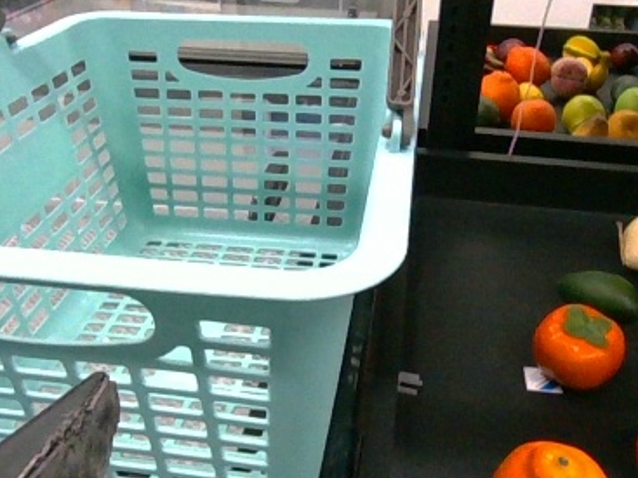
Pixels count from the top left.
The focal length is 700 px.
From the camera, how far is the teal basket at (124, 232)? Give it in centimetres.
about 59.6 cm
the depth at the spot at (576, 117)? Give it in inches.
about 47.5 in
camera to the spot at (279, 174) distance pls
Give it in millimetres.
about 581 mm
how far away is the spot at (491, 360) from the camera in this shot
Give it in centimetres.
about 69.7 cm
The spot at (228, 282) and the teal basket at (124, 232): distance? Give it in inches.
about 15.9 in
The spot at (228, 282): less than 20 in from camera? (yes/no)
yes
